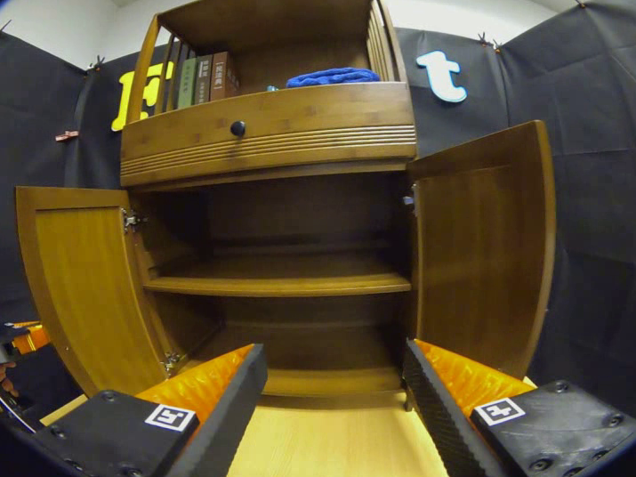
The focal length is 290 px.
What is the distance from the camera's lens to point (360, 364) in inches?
27.18

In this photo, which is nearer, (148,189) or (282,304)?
(148,189)

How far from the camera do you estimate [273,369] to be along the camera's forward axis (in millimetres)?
681

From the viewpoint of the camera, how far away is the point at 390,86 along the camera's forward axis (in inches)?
16.32

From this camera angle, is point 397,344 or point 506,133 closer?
point 506,133

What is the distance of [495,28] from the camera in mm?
958

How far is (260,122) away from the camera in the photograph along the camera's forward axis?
1.418 feet

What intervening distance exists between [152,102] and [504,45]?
1.67 meters

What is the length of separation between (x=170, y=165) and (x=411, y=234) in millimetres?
459

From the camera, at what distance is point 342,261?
0.72 meters

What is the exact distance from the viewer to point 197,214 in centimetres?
81.0

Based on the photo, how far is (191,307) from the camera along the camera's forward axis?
0.72 meters

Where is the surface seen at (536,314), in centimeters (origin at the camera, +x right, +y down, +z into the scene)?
(17.5, 7.4, 17.4)

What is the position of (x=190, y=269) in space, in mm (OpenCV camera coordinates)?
(-326, 93, 678)

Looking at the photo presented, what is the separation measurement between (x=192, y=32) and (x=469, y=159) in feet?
2.80

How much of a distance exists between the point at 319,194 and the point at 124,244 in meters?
0.57

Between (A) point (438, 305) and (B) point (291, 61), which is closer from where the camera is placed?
(A) point (438, 305)

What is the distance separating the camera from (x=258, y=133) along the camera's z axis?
43.5 centimetres

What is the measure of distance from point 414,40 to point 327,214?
3.493 ft

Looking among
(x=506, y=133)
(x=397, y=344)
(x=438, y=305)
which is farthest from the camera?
(x=397, y=344)

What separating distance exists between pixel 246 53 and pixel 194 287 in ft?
2.83

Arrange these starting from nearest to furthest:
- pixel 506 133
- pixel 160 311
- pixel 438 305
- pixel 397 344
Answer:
1. pixel 506 133
2. pixel 438 305
3. pixel 160 311
4. pixel 397 344

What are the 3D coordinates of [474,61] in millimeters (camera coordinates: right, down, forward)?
(765, -969, 987)
